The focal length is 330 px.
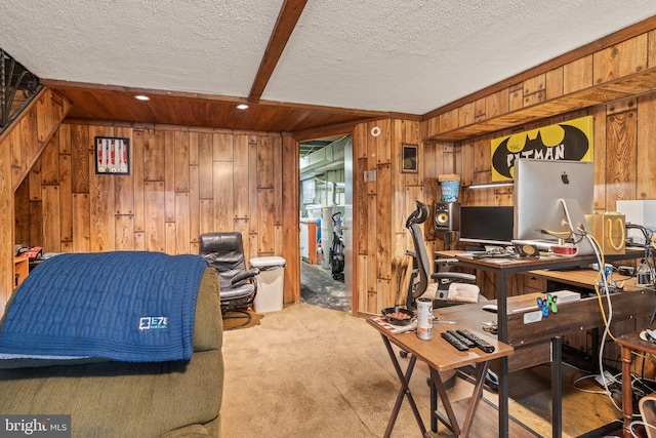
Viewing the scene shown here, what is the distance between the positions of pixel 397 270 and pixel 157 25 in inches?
123

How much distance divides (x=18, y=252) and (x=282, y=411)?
2.75 m

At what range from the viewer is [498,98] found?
2.97 m

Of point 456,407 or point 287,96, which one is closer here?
point 456,407

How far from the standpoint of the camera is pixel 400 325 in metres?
1.59

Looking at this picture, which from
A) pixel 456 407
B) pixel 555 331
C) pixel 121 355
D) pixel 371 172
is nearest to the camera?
pixel 121 355

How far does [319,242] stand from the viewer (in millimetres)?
7953

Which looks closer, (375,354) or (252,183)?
(375,354)

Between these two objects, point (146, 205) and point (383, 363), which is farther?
point (146, 205)

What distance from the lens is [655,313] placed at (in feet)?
6.51

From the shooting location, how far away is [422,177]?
13.0 feet

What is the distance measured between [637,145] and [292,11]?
8.58ft

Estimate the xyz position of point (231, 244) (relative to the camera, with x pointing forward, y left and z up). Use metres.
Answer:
(4.03, 1.18, -0.31)

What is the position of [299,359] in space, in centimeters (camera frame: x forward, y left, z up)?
(286, 24, -121)

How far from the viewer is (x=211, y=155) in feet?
14.0

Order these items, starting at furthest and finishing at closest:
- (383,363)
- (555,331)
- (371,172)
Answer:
(371,172), (383,363), (555,331)

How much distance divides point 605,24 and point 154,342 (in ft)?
9.45

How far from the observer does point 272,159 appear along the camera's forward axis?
452 cm

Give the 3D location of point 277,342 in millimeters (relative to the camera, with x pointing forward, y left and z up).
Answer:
(3248, 497, -1206)

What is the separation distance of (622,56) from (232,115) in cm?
337

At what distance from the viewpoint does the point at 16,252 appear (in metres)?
2.91

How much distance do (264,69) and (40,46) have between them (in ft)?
4.78

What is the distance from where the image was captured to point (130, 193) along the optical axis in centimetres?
397
